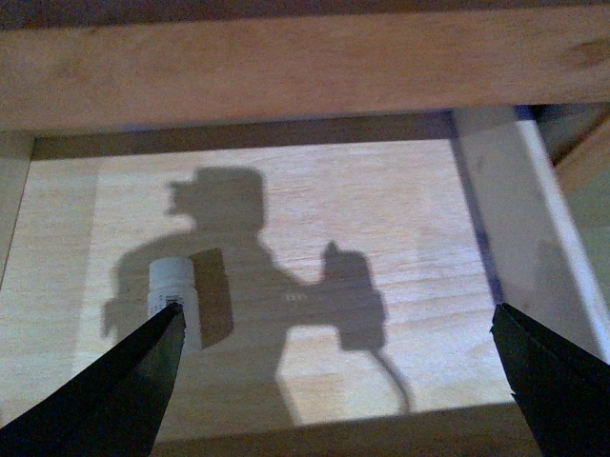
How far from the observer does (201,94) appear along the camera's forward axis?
160 mm

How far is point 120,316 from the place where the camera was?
0.798ft

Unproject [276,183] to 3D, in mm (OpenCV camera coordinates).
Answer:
(-21, -37, 284)

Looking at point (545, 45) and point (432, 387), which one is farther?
point (432, 387)

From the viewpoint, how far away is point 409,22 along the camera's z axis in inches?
5.37

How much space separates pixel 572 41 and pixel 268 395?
0.230m

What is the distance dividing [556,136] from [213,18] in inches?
7.85

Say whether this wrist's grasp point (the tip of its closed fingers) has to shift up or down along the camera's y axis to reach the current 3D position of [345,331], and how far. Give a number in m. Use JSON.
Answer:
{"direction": "down", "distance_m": 0.041}

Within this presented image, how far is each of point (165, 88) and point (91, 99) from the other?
3.2cm

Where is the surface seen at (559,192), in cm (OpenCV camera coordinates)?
(13.8, -2.2, 20.4)

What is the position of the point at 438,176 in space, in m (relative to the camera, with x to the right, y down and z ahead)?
(0.101, -0.043, 0.288)

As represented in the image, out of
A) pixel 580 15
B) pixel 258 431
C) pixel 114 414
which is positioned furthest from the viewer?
pixel 258 431

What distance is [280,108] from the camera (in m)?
0.172

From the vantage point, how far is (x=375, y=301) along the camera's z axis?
0.250 m

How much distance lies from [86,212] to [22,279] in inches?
2.33

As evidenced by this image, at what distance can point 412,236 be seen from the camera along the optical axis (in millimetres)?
269

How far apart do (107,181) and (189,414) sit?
17.6 cm

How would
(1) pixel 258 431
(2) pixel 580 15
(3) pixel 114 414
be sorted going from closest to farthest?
1. (3) pixel 114 414
2. (2) pixel 580 15
3. (1) pixel 258 431

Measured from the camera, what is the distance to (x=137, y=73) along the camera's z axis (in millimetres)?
147

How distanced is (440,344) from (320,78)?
0.177m

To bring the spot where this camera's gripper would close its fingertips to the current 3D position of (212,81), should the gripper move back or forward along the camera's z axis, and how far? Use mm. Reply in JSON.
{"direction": "forward", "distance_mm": 54}

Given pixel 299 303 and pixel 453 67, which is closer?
pixel 453 67

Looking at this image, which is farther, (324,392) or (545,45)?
(324,392)

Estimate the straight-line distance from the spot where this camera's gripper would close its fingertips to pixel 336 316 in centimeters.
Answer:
14.9

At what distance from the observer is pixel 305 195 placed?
28.0 cm

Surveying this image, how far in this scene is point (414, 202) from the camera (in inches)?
11.00

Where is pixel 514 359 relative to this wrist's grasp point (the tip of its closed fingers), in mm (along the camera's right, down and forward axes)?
(43, 8, -9)
